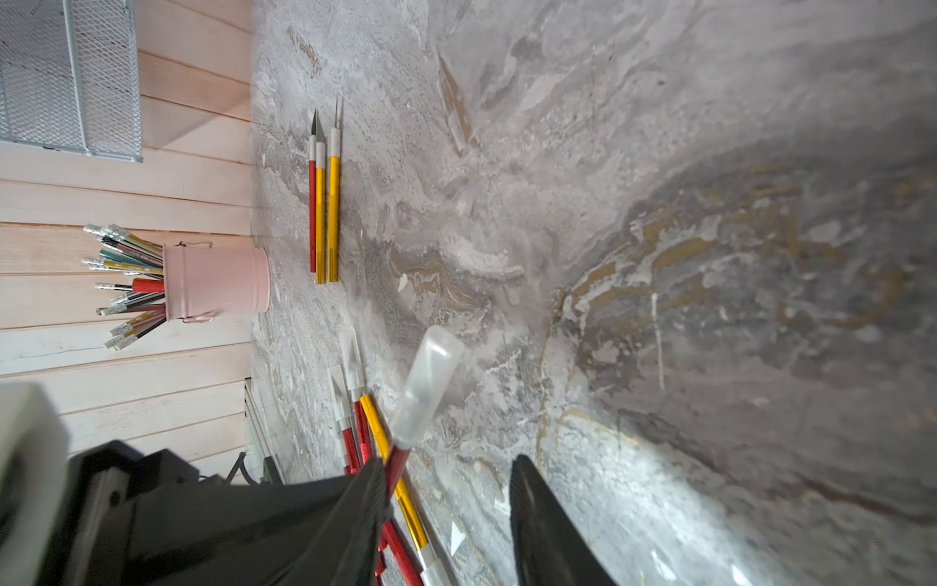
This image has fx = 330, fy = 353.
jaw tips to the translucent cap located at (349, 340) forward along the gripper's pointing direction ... 15 centimetres
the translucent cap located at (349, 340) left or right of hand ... left
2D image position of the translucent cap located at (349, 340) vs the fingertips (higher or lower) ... higher
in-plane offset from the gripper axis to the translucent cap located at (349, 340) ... left by 8 centimetres and down by 6 centimetres
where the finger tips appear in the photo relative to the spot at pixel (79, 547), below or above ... above
